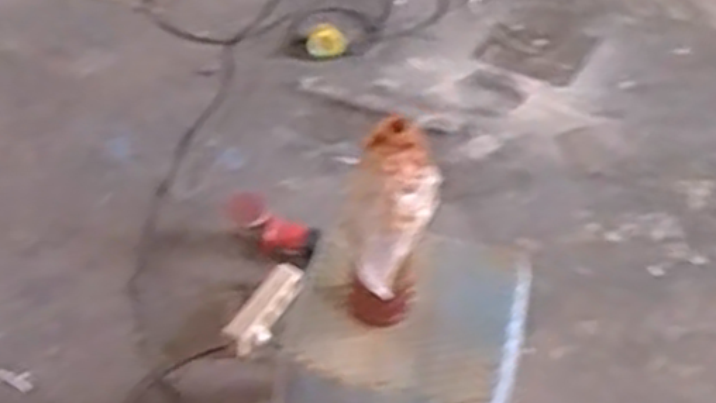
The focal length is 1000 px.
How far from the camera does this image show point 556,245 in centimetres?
201.7

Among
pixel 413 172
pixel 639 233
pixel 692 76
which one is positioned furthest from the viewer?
pixel 692 76

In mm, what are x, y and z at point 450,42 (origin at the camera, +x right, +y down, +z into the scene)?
(215, -380, 2478)

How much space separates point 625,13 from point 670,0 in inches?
5.00

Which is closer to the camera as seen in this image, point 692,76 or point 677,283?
point 677,283

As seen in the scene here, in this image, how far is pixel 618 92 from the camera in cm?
234.0

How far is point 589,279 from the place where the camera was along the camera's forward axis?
77.52 inches

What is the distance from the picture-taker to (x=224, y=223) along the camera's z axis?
2089 millimetres

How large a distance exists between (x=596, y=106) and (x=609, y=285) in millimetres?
498

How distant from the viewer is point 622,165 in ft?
7.133

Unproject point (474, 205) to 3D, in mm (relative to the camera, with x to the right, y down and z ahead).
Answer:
(231, 8, 2087)

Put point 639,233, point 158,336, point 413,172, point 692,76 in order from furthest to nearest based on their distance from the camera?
point 692,76
point 639,233
point 158,336
point 413,172

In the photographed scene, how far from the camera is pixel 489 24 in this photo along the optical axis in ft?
8.300

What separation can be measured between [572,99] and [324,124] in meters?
0.550

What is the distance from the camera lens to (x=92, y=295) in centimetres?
188.0

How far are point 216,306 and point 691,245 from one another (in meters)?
0.922

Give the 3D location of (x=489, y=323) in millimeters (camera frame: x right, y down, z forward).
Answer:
(162, 154, 1284)

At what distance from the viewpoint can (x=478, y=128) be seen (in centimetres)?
224.9

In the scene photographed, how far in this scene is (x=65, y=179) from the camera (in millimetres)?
2123

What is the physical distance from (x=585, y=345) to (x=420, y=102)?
2.284 feet

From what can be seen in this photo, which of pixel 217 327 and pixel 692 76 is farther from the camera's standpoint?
pixel 692 76

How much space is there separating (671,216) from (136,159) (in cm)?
110.9
